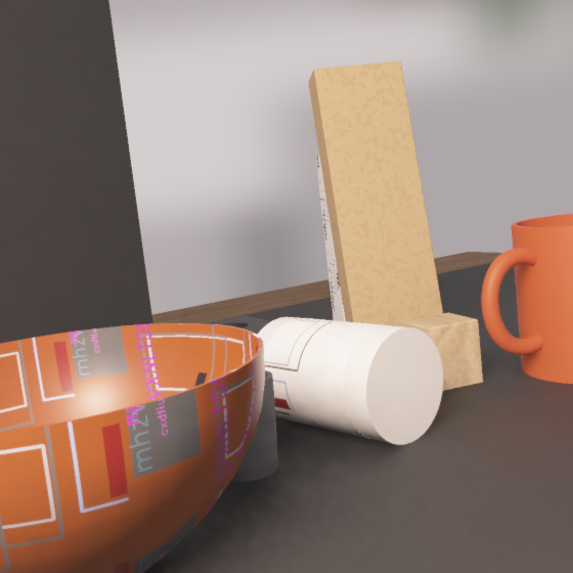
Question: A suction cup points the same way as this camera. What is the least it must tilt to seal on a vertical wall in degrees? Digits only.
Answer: 8

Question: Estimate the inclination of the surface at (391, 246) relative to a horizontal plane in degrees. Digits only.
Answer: 76

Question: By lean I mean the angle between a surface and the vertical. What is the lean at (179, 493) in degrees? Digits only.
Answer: 28

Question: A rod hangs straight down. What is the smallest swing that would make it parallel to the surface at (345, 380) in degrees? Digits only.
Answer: 17

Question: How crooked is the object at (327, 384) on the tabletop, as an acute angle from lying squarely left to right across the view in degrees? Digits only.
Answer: 48

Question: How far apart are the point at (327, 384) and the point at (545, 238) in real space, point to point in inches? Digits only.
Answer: 6.4

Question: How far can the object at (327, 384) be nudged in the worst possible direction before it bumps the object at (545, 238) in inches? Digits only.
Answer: 2.5

